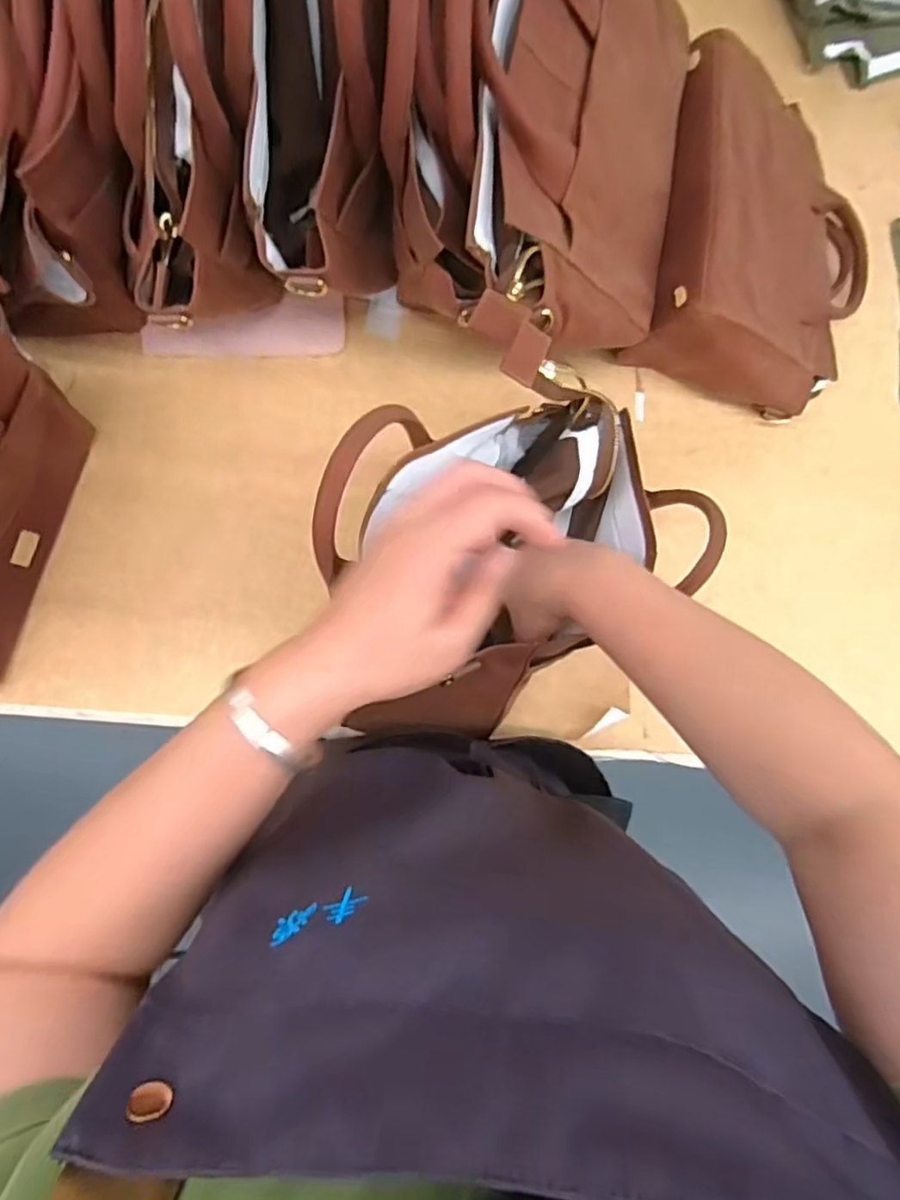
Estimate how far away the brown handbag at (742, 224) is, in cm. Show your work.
Endpoints: (740, 39), (661, 375)
Actual span ≈ 31.2 cm
Apparent span = sqrt((740 - 661)^2 + (375 - 39)^2) = 345 px
Focal length ≈ 630 px
Depth = focal length * actual span / apparent span = 630 * 31.2 / 345 = 57.0 cm
